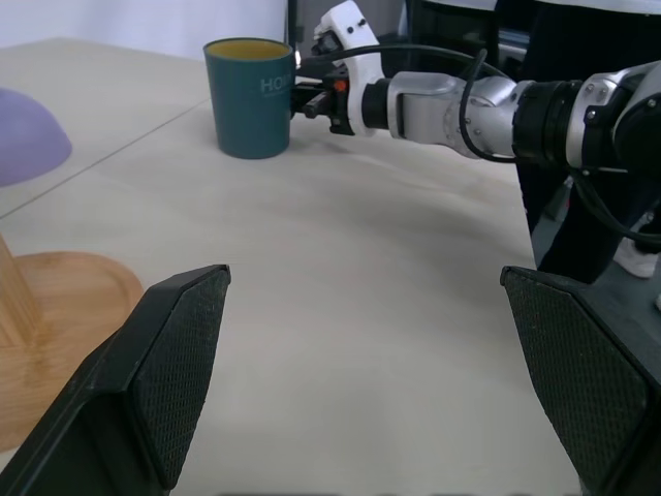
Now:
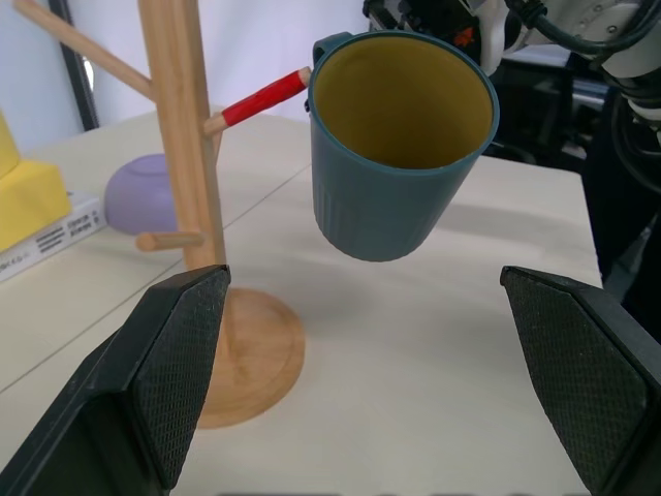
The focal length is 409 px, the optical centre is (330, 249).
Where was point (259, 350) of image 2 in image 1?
[74, 334]
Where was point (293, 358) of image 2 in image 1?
hidden
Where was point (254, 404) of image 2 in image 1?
hidden
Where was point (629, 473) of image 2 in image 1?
on the gripper
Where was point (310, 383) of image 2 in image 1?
hidden
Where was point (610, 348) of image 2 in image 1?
on the gripper
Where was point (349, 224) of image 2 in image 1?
moved
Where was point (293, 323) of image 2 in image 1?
[135, 295]
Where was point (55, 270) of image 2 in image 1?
out of view
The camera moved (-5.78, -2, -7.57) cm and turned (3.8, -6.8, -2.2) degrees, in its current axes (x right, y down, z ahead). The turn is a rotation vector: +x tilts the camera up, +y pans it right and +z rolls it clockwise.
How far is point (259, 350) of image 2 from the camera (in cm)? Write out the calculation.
Match in image 1: (74, 334)
Lens distortion: small
Corrected for the turn = (74, 334) rotated by (-3.8, 6.8, 2.2) degrees = (131, 348)
Shift in x = 131 - 259 = -128 px
Pixels from centre = 131 - 330 = -199 px
Depth = (focal length * move right - pixels from centre * move ahead) / shift = (409 * (-5.78) - (-199) * (-7.57)) / (-128) = (-2364.02 - 1506.43) / (-128) = -3870.45 / (-128) = 30.2 cm
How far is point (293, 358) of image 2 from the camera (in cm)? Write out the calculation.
Match in image 1: hidden, so can't triangulate
Estimated depth ≈ 29.6 cm
